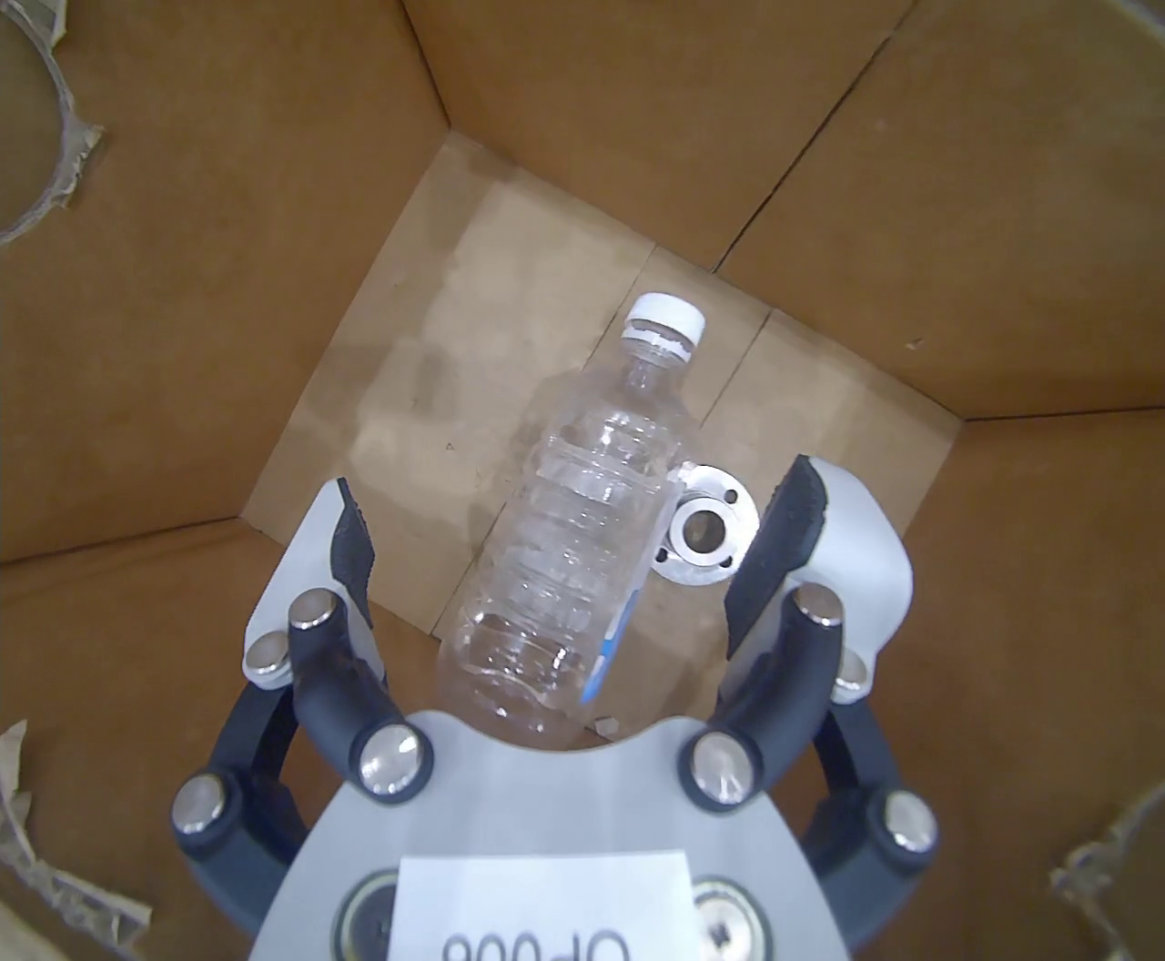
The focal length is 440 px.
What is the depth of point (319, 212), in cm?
16.5
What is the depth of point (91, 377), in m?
0.119
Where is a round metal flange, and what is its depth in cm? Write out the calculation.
Location: (714, 525)
Opposite edges: (690, 585), (732, 476)
Size in the image = sqrt((732 - 690)**2 + (585 - 476)**2) = 117 px
Physical size ~ 5.4 cm
Depth = focal length * physical size / size in the image = 440 * 5.4 / 117 = 20.3 cm
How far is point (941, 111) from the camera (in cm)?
8.3
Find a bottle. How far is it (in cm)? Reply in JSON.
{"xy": [548, 599], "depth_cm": 16.1}
